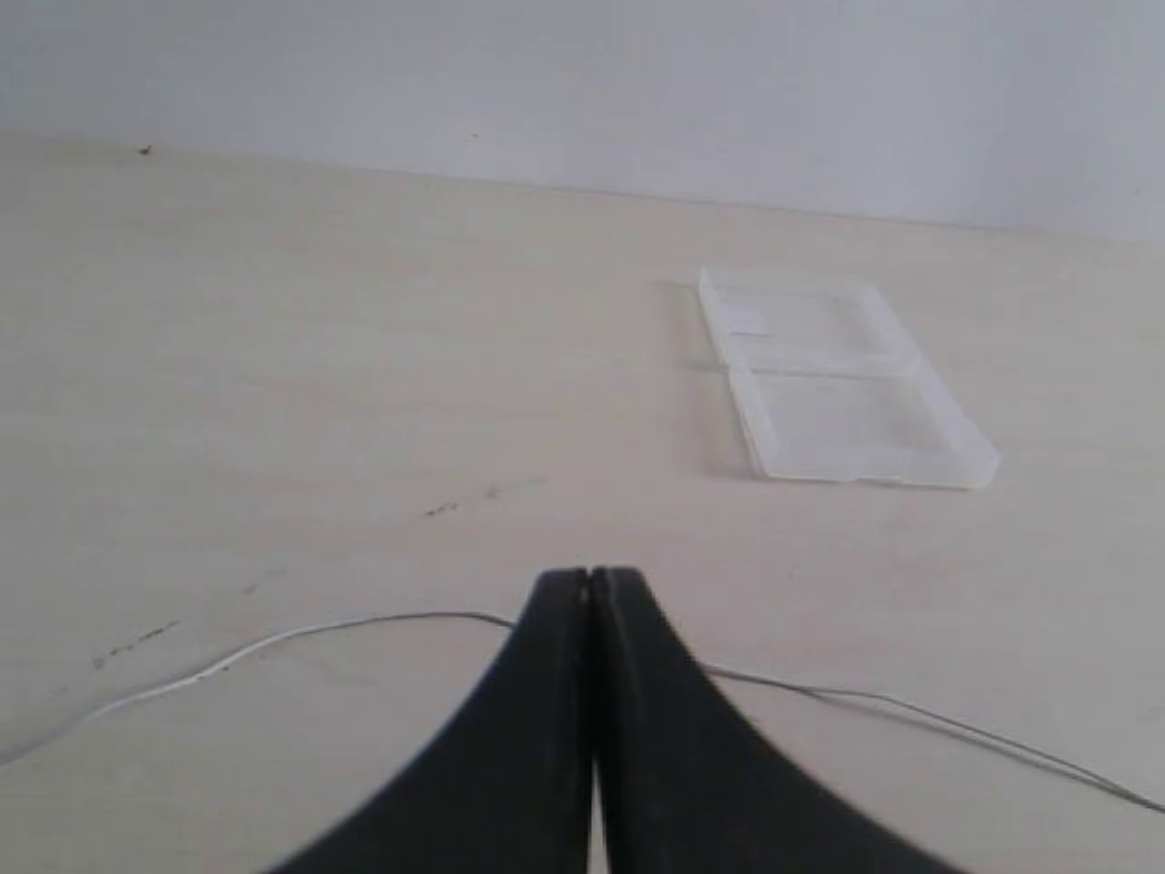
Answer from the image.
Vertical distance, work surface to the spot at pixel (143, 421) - 0 mm
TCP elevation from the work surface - 169 mm
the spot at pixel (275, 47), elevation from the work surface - 78 mm
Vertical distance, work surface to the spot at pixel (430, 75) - 72 mm
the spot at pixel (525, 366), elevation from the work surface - 0 mm
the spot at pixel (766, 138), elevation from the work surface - 51 mm
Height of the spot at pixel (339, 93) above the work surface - 52 mm
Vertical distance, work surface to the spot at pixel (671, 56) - 101 mm
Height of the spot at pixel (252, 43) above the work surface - 80 mm
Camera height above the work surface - 264 mm
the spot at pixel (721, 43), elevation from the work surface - 113 mm
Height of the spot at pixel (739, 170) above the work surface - 26 mm
